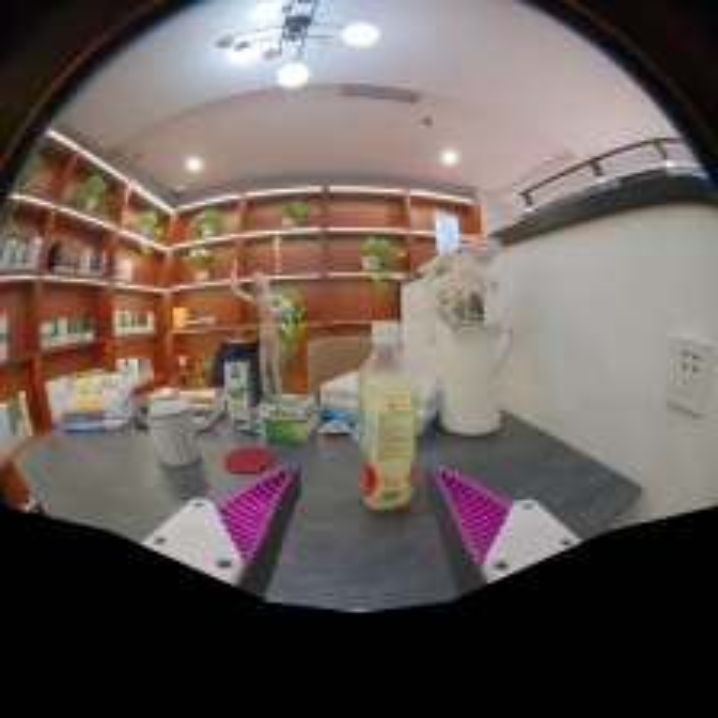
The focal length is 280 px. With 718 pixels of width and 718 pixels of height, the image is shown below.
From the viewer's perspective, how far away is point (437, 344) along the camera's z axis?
104.0 centimetres

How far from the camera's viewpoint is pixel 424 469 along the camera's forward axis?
0.384 m

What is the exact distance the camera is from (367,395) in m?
0.276

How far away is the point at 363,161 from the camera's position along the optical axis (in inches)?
81.39

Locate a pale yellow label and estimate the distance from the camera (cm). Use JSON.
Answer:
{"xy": [389, 424], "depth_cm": 27.5}

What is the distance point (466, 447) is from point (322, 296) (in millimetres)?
2243

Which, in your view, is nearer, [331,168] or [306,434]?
[306,434]

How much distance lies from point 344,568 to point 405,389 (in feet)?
0.614

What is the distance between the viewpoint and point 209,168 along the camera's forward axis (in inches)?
70.89

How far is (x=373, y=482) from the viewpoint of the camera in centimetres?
28.7

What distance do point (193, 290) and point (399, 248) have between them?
210.0cm

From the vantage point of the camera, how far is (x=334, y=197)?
2.463 metres

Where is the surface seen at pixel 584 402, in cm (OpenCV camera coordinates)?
(37.4, 7.5, 34.8)

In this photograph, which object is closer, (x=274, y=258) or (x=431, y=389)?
(x=431, y=389)

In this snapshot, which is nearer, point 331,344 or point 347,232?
point 331,344

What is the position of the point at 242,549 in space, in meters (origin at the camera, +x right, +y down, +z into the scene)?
(-0.039, 0.064, 0.070)

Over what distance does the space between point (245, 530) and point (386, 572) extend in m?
0.184

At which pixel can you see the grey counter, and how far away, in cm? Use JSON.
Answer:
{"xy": [546, 456], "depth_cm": 35.8}

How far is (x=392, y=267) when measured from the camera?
2486 millimetres
